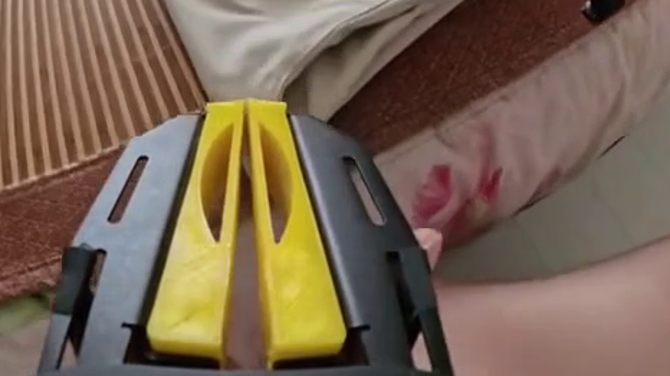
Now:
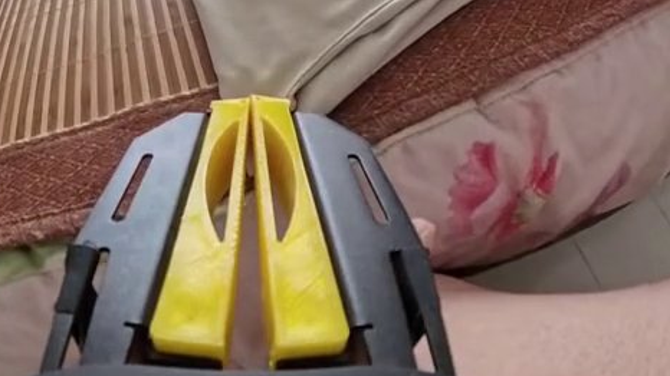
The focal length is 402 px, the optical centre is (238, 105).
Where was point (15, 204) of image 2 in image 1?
[18, 253]
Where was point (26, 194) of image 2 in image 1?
[27, 242]
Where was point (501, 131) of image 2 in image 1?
[455, 154]
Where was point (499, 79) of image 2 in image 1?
[455, 108]
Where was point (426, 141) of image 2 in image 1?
[394, 167]
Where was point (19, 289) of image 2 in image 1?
[36, 330]
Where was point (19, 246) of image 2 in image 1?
[31, 294]
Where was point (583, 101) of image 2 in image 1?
[525, 120]
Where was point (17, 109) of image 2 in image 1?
out of view
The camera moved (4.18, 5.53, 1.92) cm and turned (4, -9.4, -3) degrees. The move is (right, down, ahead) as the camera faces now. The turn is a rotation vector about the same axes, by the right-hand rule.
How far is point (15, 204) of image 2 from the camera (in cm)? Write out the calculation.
Same point in image 1: (18, 253)
Lens distortion: too large to triangulate
Depth ≈ 28.8 cm
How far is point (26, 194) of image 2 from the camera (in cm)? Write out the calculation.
Same point in image 1: (27, 242)
Lens distortion: too large to triangulate
Depth ≈ 29.4 cm
